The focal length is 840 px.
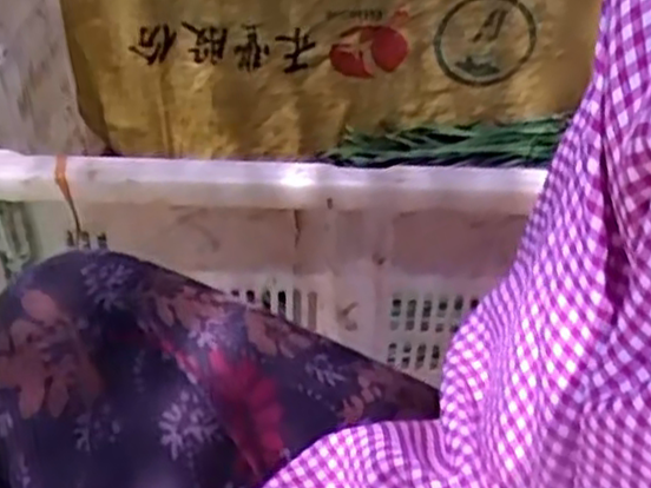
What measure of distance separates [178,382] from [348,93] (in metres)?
0.670

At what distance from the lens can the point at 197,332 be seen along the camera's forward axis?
383 millimetres

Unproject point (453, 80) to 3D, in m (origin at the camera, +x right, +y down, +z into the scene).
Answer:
(0.150, -0.191, 0.982)

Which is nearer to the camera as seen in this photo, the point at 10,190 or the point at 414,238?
the point at 10,190

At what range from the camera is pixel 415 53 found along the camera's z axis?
3.146 feet

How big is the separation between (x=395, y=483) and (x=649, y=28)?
19.7 cm

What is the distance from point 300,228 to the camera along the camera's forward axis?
0.551 metres

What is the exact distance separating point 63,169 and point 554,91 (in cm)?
65.5

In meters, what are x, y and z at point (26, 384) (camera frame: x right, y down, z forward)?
(-0.126, 0.059, 0.357)

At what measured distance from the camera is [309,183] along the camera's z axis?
512 millimetres

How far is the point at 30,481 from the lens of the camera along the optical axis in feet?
1.182

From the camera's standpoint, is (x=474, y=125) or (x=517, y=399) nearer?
(x=517, y=399)

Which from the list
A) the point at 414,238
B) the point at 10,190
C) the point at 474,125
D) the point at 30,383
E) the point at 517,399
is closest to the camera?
the point at 517,399

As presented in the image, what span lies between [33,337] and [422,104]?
71.6cm

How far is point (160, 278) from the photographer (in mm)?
402

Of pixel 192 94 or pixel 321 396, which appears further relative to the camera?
pixel 192 94

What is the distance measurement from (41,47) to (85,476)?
564 millimetres

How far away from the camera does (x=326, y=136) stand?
3.335 ft

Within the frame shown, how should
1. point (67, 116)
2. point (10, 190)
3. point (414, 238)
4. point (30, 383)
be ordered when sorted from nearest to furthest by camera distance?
point (30, 383) → point (10, 190) → point (414, 238) → point (67, 116)

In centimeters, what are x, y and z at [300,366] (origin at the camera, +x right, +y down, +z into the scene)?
(-1.2, 5.7, 39.5)

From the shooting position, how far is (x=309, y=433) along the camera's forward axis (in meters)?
0.376

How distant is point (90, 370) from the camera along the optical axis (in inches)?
14.15

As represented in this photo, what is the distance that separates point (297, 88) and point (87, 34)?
24.2 centimetres
